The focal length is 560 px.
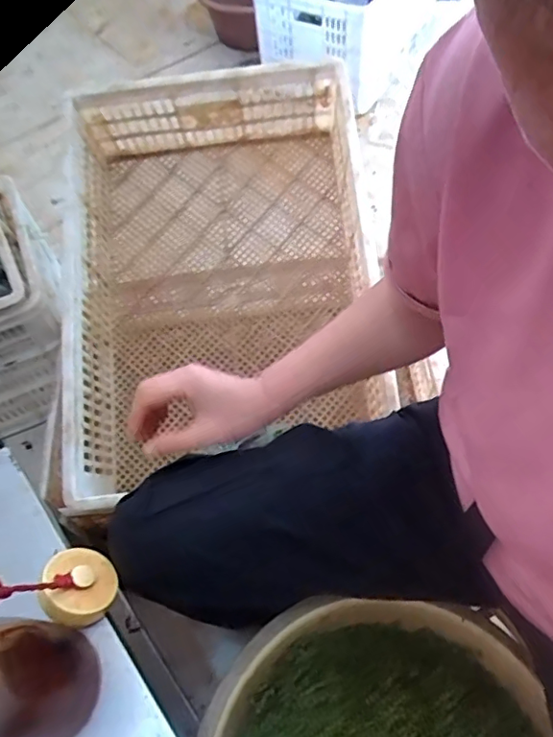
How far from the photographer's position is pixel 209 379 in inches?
19.91

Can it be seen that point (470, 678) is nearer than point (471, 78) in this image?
No

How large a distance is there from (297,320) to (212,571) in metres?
0.536

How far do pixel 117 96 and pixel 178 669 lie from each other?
0.937 metres

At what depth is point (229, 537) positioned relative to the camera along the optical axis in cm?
49.7

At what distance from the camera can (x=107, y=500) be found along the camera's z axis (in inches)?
28.58

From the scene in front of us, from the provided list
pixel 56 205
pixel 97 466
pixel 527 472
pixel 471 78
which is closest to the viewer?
pixel 471 78

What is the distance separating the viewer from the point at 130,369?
93.3 cm

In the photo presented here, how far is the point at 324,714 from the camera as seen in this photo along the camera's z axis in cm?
53.4

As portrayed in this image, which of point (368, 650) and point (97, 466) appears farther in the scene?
point (97, 466)

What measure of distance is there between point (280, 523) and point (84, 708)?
21.6cm

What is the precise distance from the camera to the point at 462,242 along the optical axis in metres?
0.301

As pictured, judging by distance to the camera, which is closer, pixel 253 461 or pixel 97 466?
pixel 253 461

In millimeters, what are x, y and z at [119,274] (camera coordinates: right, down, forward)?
(-275, -164, 973)

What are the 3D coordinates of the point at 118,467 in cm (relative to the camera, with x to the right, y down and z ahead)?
(-25.1, 15.8, 88.1)

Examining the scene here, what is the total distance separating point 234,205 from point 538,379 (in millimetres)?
802

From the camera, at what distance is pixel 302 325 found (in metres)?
0.950

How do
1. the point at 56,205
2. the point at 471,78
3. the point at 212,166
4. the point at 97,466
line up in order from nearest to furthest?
1. the point at 471,78
2. the point at 97,466
3. the point at 212,166
4. the point at 56,205

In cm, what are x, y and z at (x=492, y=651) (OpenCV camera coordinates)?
(22.5, 29.4, 57.8)

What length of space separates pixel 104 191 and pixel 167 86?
8.42 inches

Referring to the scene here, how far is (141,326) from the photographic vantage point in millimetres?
963

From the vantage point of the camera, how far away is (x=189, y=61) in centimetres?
199.3

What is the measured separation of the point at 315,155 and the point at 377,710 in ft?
2.846
